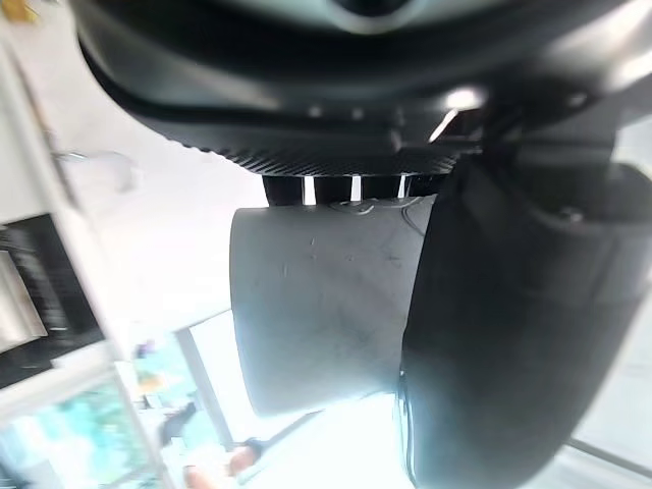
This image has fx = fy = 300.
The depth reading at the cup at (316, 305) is 3 inches.
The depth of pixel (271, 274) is 3 inches.
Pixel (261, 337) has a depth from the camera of 3 inches.
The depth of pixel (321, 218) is 3 inches.
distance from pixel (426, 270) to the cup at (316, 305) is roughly 1 inch
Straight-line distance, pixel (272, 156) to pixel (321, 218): 1 inch.
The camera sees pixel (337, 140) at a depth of 2 inches.
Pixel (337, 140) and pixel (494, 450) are 3 inches apart.
